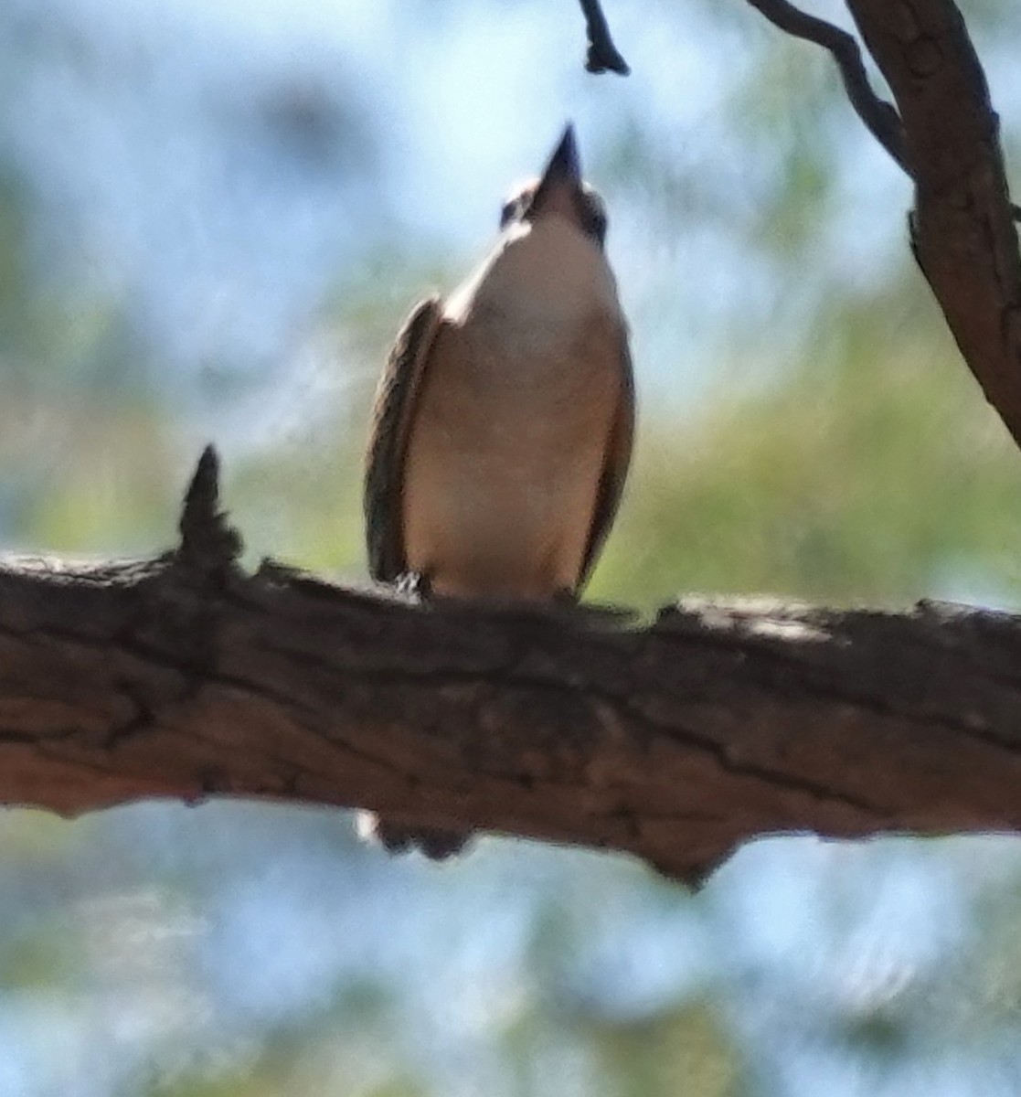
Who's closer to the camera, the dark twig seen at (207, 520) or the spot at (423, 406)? dark twig seen at (207, 520)
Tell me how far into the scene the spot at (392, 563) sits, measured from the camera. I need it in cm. 95.3
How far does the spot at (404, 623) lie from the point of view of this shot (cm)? 72.7
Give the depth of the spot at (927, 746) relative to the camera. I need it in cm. 71.4
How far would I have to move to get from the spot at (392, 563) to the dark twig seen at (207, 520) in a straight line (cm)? 25.1
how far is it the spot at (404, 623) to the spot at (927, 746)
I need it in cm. 13.6
